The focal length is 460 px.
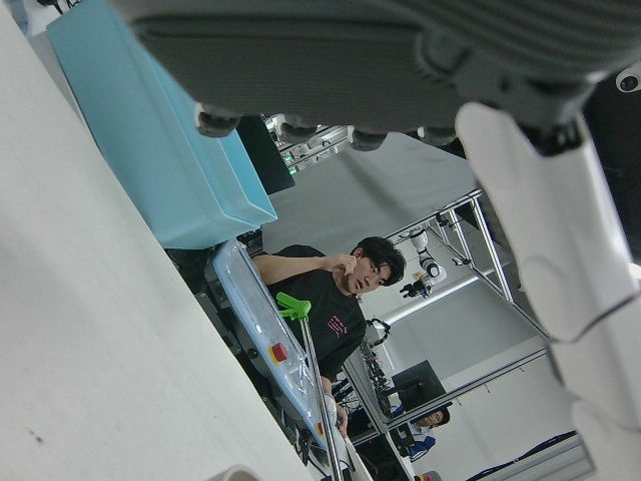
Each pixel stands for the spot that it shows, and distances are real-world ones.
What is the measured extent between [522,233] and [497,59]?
1.19 inches

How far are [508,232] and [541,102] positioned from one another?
24 millimetres

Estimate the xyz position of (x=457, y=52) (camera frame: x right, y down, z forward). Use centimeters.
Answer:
(2.2, -3.0, 7.4)

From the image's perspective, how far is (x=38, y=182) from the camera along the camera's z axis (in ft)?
1.21

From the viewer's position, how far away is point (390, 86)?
8.3cm

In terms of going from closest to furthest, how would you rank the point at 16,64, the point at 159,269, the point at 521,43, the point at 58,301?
the point at 521,43
the point at 58,301
the point at 16,64
the point at 159,269

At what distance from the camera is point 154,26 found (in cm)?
7.4

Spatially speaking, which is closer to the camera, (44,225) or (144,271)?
(44,225)

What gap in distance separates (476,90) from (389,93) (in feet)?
0.05

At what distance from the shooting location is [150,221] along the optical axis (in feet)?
1.77

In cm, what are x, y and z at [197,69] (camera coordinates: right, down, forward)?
(-2.2, -3.0, 8.1)

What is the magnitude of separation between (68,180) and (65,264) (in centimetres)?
9.9

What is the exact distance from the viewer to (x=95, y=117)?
533 millimetres

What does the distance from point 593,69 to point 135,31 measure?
0.07 m

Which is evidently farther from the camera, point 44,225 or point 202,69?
point 44,225

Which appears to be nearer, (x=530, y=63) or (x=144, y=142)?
(x=530, y=63)

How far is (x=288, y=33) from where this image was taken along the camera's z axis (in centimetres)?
7.3

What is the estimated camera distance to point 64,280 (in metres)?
0.34

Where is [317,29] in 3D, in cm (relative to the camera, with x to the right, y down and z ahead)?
(-0.1, -3.3, 7.2)

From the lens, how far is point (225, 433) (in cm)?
47.6

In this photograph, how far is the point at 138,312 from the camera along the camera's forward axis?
1.385 ft

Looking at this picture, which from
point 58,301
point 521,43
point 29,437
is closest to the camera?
point 521,43
